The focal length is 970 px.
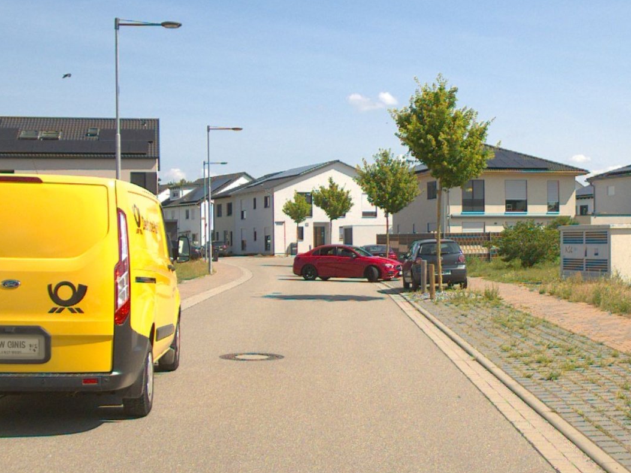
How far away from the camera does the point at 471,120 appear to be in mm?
24749

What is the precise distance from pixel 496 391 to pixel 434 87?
51.4ft

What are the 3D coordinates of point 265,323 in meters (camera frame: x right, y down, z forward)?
(-0.91, 1.54, 17.94)

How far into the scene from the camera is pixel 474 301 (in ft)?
73.1

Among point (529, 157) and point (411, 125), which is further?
point (529, 157)

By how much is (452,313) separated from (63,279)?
1310cm

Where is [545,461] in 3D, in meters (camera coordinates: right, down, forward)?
(1.64, 1.53, 6.79)

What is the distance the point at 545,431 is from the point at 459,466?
152 cm

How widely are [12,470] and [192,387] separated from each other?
367cm

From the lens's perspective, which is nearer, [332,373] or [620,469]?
[620,469]

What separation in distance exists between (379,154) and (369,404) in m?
35.7

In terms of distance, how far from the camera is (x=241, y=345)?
14147 millimetres

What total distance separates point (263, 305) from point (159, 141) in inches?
1670

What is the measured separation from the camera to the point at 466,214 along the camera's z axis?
212 feet

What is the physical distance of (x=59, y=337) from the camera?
771 cm

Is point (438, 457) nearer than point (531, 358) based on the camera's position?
Yes

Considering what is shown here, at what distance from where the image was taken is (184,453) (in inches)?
281

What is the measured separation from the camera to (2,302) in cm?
764

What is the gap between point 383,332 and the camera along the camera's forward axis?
1631 centimetres

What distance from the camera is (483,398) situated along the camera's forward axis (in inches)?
377

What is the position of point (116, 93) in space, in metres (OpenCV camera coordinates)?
(-4.75, -3.27, 23.57)

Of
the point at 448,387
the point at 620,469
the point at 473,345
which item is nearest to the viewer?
the point at 620,469

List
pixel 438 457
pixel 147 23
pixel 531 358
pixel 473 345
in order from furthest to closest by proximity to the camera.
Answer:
pixel 147 23
pixel 473 345
pixel 531 358
pixel 438 457
